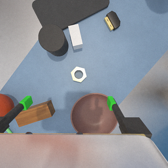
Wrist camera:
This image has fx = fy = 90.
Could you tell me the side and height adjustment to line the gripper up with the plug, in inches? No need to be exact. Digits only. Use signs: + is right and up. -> 3, 5
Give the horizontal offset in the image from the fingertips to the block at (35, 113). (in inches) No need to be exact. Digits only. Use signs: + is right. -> -4
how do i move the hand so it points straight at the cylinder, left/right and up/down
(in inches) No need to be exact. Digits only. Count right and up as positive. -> -1, 3
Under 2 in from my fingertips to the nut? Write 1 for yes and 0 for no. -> 0
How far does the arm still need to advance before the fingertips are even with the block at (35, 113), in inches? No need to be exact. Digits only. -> 2
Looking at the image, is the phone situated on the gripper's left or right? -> left
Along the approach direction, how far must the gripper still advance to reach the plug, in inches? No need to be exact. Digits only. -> 5
